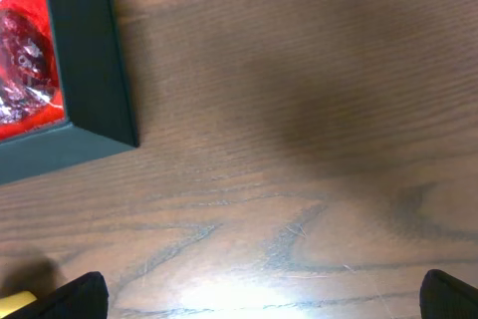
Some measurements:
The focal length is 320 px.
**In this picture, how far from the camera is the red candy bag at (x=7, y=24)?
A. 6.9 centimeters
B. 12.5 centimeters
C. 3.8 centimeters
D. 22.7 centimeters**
D.

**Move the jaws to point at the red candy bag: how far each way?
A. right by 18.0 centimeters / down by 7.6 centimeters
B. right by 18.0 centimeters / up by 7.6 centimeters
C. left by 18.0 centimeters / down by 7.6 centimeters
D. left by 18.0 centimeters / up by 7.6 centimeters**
D.

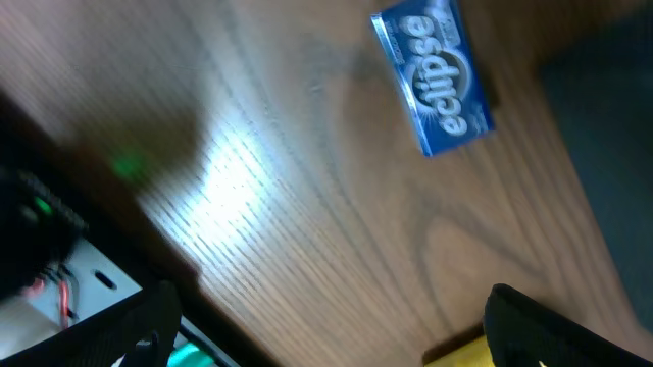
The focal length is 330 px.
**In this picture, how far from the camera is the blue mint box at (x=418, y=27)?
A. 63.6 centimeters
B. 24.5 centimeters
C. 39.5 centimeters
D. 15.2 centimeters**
D.

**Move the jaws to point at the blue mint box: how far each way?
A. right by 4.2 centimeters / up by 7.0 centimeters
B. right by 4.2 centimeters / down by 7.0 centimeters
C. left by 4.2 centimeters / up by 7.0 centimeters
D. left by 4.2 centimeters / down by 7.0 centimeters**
A.

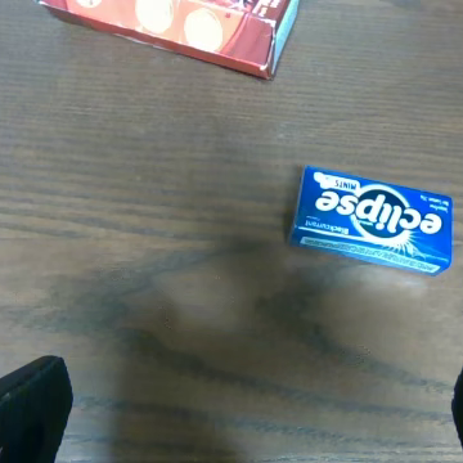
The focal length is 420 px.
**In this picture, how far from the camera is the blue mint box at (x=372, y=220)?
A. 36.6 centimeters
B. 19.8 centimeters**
B.

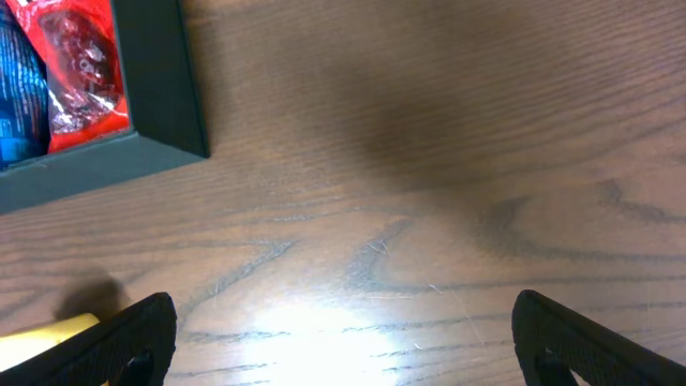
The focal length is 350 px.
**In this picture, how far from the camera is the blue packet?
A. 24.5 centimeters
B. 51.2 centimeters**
A.

